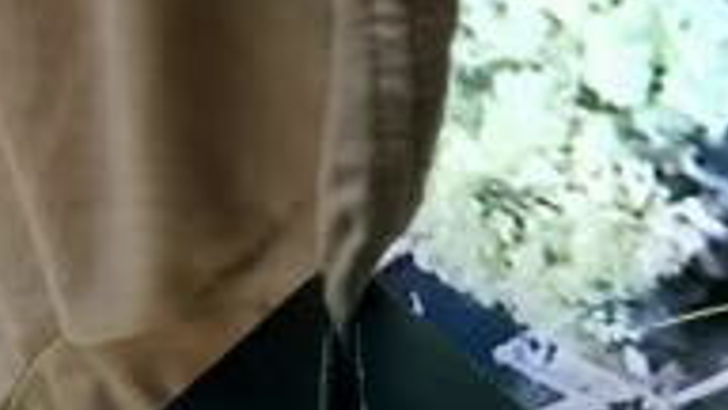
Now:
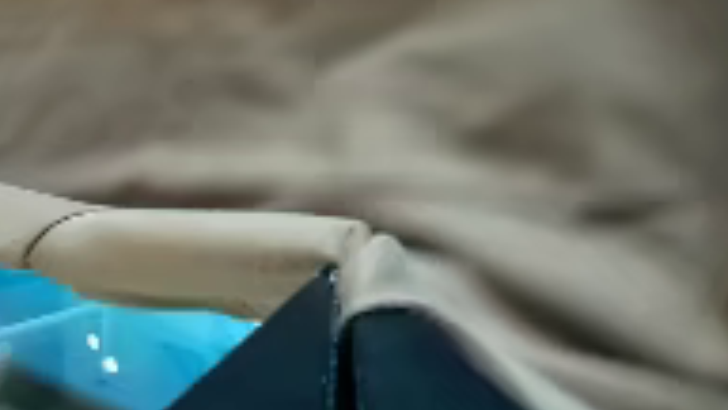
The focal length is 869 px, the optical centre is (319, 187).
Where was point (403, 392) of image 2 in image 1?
on the gripper
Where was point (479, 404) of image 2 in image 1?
on the gripper
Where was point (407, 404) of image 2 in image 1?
on the gripper
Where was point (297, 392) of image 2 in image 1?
on the gripper
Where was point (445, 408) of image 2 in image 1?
on the gripper
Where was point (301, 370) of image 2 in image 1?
on the gripper
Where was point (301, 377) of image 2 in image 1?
on the gripper
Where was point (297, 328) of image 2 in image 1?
on the gripper
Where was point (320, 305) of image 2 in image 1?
on the gripper
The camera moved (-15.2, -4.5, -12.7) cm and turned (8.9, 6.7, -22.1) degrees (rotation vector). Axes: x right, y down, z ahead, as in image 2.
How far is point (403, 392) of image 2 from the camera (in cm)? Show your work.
Match in image 1: it moves with the camera, so can't triangulate
Depth by eye ≈ 11.3 cm
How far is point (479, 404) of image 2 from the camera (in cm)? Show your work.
Match in image 1: it moves with the camera, so can't triangulate
Depth by eye ≈ 11.0 cm
